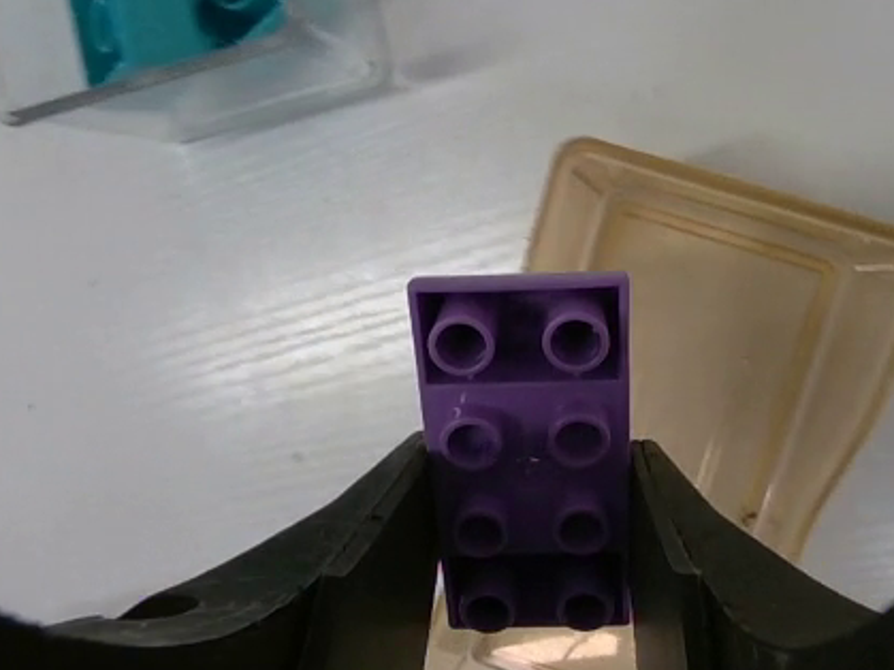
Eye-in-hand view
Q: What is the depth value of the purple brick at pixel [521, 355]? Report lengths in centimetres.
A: 12.9 centimetres
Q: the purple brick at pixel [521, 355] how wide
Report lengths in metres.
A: 0.031 metres
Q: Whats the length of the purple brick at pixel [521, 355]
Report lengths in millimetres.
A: 58 millimetres
